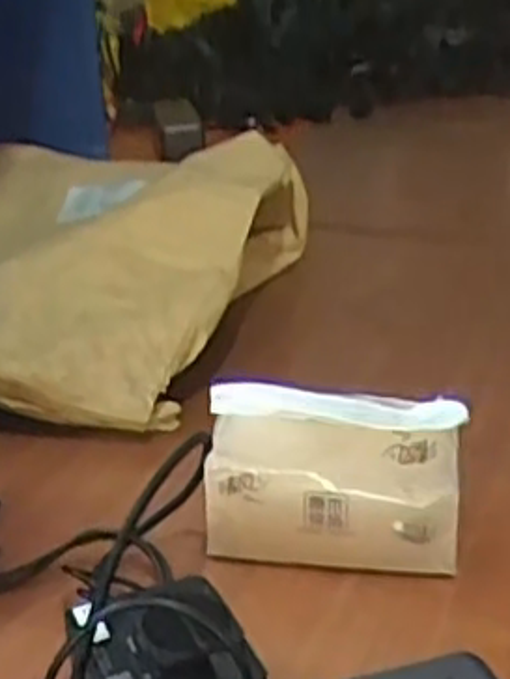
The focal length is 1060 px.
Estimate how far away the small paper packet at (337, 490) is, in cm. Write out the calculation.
Endpoints: (205, 481), (460, 481)
Real size ≈ 13.3 cm
Size in the image = 460 - 205 = 255 px
Depth = focal length * real size / size in the image = 1060 * 13.3 / 255 = 55.3 cm
